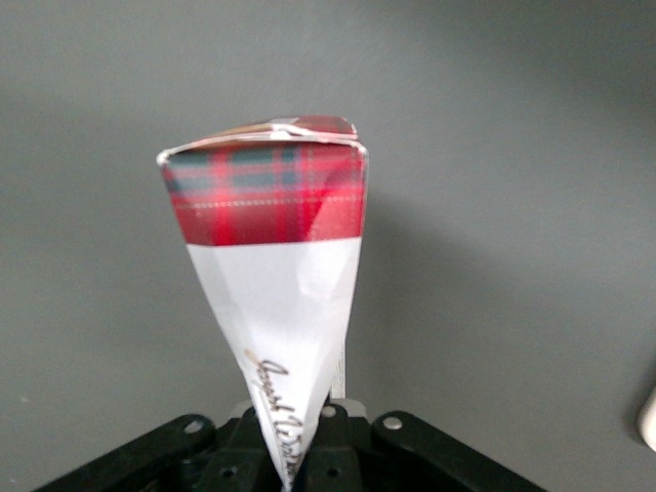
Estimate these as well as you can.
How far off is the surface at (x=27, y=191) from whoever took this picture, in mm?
about 370mm
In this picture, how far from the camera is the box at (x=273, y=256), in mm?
about 86mm
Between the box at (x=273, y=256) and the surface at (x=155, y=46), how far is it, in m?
about 0.331m
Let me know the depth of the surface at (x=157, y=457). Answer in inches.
about 3.8in
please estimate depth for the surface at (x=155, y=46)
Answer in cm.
about 33.2cm
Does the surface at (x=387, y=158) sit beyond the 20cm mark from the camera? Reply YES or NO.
YES
